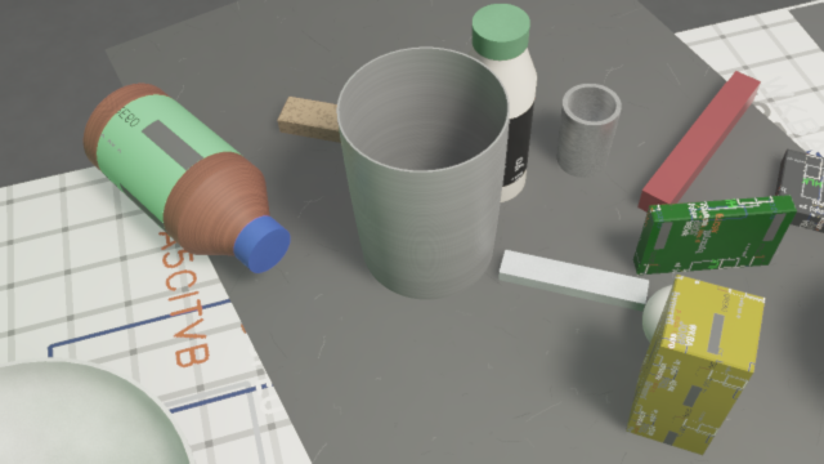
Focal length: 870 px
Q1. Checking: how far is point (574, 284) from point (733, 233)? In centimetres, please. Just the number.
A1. 9.0

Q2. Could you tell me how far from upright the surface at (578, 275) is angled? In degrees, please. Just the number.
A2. 90

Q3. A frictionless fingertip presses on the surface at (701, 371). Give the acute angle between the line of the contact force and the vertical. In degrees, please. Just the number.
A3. 90

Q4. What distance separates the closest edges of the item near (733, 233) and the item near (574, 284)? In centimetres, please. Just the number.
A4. 0.7

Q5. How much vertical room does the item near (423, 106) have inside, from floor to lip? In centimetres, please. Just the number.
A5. 11.3

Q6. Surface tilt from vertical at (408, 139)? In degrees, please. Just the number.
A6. 2

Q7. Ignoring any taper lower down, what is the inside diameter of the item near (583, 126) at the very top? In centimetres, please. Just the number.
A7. 2.9

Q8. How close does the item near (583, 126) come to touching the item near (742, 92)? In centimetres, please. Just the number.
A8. 3.1

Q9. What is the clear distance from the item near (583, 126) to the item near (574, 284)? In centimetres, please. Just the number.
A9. 7.2

